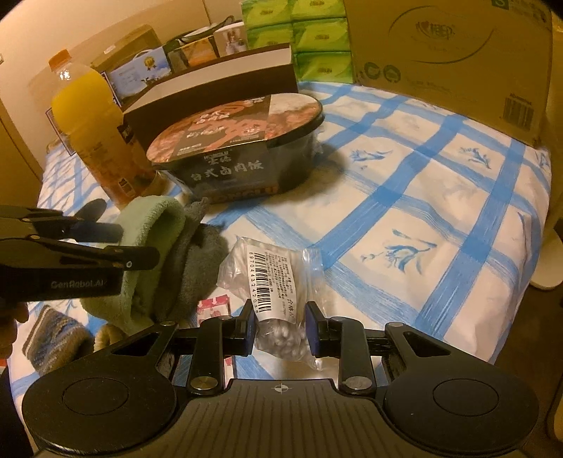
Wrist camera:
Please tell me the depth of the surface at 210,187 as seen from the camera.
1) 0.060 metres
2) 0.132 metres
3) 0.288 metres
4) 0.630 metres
3
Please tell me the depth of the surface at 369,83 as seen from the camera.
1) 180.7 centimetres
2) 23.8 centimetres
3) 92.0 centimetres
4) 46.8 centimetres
4
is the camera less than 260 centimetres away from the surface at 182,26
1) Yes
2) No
1
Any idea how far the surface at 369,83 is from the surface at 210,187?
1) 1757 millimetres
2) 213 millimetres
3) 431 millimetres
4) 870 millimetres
3
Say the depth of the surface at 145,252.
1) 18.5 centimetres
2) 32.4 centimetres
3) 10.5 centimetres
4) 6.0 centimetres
1
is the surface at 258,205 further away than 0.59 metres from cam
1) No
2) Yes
1
